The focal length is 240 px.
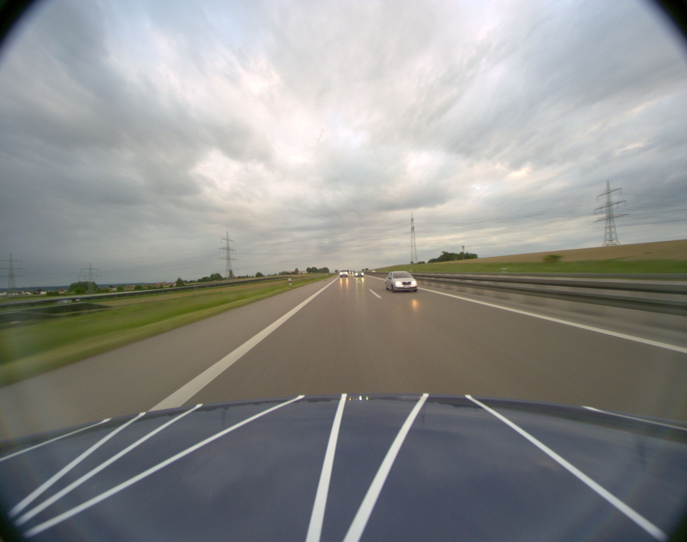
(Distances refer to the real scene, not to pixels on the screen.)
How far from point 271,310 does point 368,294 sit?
7.05 m

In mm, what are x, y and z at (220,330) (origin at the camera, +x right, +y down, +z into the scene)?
(-3762, 1723, 7330)

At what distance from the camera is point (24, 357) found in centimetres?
541

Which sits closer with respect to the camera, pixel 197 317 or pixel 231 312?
pixel 197 317

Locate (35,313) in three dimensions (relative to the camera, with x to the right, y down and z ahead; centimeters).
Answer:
(-4953, 639, 3860)

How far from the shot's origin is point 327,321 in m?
7.93

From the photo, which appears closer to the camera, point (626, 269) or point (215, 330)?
point (215, 330)

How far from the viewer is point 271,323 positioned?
8.07m

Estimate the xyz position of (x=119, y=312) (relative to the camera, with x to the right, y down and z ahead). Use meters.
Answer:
(-36.83, 6.29, 39.42)

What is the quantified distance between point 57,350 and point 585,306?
1407 cm

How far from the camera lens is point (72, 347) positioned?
20.7ft

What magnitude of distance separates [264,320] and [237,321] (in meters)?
1.01

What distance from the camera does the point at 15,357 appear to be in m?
5.21

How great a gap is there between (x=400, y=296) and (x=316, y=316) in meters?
7.26

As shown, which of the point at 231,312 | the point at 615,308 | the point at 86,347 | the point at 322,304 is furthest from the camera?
the point at 322,304

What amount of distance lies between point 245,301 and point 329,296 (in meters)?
5.20

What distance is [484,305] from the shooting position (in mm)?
10254

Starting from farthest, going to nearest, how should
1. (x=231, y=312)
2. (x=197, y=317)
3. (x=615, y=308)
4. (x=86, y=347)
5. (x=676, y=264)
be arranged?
(x=676, y=264), (x=231, y=312), (x=197, y=317), (x=615, y=308), (x=86, y=347)

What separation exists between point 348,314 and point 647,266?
3251 centimetres

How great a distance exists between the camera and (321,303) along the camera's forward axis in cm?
1251

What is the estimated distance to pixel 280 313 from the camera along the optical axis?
32.3 feet

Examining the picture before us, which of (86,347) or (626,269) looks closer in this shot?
(86,347)

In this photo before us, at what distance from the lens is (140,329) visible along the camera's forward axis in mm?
8288
